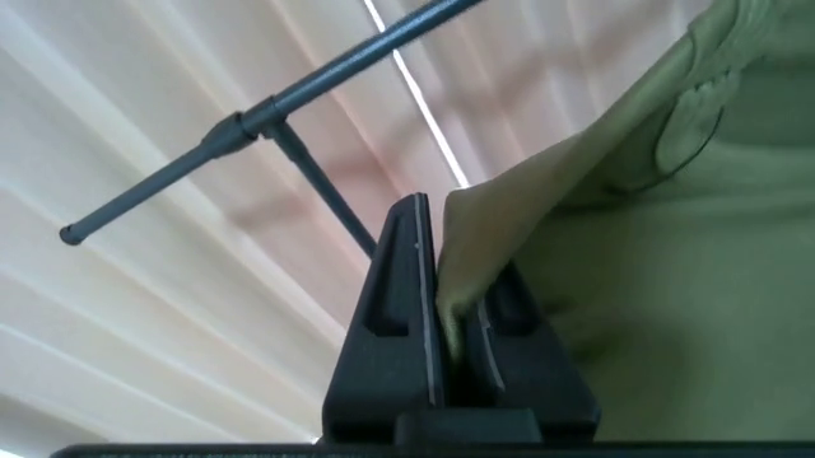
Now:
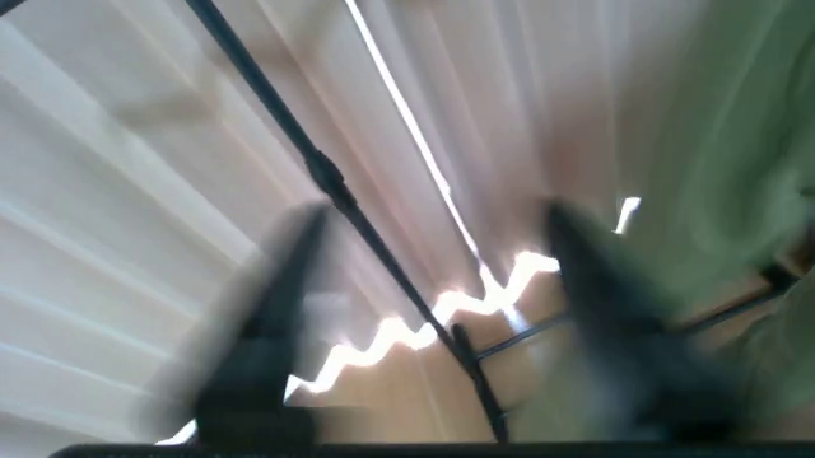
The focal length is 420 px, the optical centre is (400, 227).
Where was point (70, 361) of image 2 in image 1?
[174, 410]
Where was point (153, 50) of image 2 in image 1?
[266, 167]
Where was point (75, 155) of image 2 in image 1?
[198, 247]
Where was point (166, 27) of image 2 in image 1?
[278, 152]
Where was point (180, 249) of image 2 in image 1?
[272, 322]
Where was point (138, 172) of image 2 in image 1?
[244, 260]
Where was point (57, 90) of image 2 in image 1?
[192, 201]
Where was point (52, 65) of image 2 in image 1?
[191, 184]
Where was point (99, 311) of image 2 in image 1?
[201, 369]
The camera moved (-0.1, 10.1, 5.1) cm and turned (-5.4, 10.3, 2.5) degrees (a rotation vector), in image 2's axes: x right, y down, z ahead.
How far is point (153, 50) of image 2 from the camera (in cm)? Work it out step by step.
In image 1: (266, 167)
Lens distortion: small
With the camera's turn undone = (266, 167) rotated by (5.4, -10.3, -2.5) degrees = (169, 128)
Shift in y = 128 - 50 = 78 px
Pixels from centre = 128 - 227 = -99 px
Depth = (focal length * move down - pixels from centre * move ahead) / shift = (420 * 10.1 - (-99) * 5.1) / 78 = (4242 - (-504.9)) / 78 = 4746.9 / 78 = 60.9 cm
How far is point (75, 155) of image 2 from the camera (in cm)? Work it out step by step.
In image 1: (198, 247)
Lens distortion: small
With the camera's turn undone = (198, 247) rotated by (5.4, -10.3, -2.5) degrees = (96, 219)
Shift in y = 219 - 155 = 64 px
Pixels from centre = 219 - 227 = -8 px
Depth = (focal length * move down - pixels from centre * move ahead) / shift = (420 * 10.1 - (-8) * 5.1) / 64 = (4242 - (-40.8)) / 64 = 4282.8 / 64 = 66.9 cm
